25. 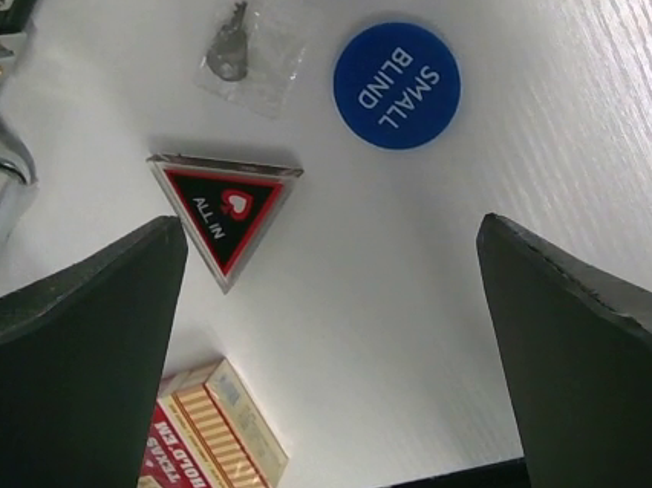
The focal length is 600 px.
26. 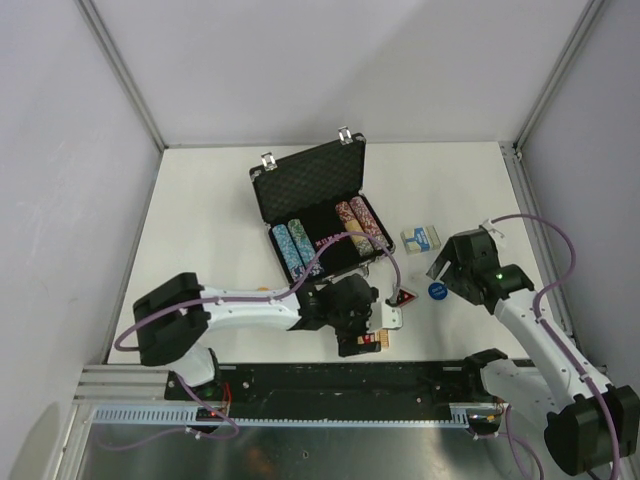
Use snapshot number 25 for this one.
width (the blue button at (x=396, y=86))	4.8 cm.
